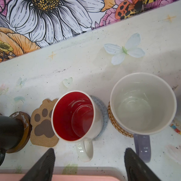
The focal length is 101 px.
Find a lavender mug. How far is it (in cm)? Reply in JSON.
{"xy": [143, 103], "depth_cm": 21.7}
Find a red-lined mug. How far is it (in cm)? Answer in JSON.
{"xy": [74, 115], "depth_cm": 25.3}
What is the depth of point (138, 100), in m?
0.222
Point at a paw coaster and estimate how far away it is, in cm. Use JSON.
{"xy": [43, 125], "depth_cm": 28.0}
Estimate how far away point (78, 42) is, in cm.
35.3
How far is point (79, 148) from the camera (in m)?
0.168
